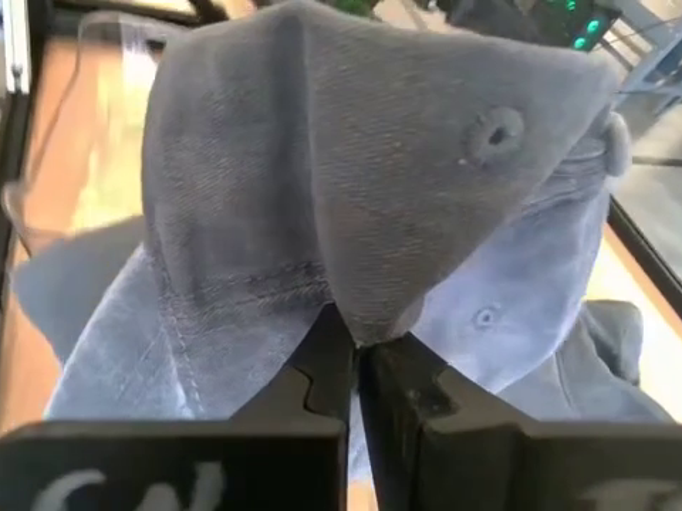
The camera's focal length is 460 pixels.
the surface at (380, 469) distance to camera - 0.081 m
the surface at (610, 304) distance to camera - 0.514 m
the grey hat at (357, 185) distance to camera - 0.092 m
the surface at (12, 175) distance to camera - 0.386 m
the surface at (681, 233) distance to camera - 2.858 m
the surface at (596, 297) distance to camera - 0.569 m
